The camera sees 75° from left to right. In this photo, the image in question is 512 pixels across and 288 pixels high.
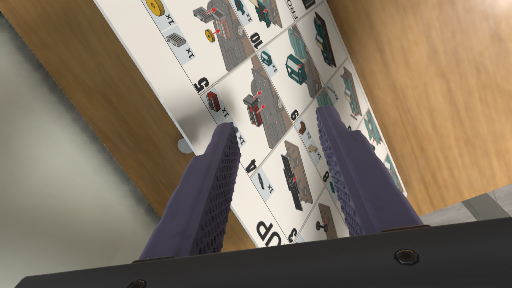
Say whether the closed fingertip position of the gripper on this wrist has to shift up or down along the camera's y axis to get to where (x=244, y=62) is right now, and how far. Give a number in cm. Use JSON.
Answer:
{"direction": "up", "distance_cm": 6.5}

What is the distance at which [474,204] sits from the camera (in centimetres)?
73.0

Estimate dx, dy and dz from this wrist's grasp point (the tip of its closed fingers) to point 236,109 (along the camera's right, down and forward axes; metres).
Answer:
(-0.030, -0.022, 0.074)

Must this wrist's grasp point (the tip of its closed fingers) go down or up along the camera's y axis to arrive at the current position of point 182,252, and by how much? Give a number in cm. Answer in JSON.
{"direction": "down", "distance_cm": 4.0}

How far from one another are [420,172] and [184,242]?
514 millimetres

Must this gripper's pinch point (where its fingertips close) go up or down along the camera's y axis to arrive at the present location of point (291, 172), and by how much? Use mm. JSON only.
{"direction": "down", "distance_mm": 35}

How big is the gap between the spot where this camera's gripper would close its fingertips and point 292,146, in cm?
12.7

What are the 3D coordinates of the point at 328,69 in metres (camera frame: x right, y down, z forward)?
(0.089, -0.092, 0.410)

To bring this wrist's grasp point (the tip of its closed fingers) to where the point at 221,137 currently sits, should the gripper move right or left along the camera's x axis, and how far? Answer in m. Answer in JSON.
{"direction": "left", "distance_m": 0.032}

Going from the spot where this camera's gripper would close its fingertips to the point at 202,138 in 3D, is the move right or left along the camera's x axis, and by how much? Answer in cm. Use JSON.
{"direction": "left", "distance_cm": 5.3}

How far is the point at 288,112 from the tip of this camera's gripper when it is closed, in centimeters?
13.2

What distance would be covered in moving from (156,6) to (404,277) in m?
0.235

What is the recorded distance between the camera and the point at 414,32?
17.62 inches

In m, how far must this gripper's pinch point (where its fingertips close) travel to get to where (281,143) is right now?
0.113

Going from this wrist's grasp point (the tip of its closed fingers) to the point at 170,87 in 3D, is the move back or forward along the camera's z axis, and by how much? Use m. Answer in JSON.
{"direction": "forward", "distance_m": 0.028}

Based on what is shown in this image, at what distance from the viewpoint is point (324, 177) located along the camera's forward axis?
1.205 ft

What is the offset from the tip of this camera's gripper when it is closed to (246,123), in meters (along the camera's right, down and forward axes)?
(-0.021, -0.010, 0.080)

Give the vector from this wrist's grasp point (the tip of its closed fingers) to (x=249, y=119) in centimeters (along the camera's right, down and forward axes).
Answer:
(-1.9, -1.4, 8.4)

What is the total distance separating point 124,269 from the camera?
3.20 inches

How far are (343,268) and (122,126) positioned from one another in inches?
20.55
